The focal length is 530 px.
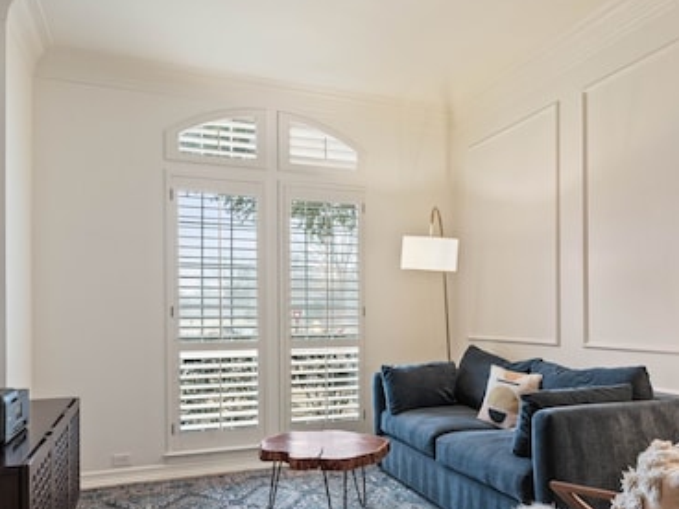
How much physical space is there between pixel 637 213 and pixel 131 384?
3480mm

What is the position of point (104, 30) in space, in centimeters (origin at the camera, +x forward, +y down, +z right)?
(361, -143, -152)

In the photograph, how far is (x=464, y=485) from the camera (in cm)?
284

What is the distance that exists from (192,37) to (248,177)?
1.03 meters

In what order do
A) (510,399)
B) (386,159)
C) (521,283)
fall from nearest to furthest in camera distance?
(510,399) < (521,283) < (386,159)

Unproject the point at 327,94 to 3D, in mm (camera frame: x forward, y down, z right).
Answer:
(4531, -1284, -100)

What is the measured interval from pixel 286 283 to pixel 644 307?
2476mm

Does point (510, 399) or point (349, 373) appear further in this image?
point (349, 373)

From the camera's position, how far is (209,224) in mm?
4081

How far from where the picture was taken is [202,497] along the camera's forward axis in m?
3.30

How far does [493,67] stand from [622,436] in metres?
2.87

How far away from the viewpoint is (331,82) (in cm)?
437

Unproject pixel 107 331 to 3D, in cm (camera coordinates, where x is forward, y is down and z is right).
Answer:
(375, 56, -165)

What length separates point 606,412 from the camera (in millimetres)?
2394

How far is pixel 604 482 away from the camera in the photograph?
2.30 m

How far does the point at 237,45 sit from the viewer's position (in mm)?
3799

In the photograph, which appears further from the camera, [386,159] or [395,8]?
[386,159]

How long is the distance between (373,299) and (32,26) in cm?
304

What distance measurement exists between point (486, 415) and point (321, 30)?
8.83 feet

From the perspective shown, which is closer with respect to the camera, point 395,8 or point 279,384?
point 395,8

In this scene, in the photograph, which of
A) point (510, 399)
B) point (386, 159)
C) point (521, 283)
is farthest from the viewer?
point (386, 159)

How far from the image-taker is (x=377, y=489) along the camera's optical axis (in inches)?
133

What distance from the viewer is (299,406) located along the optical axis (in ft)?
13.7
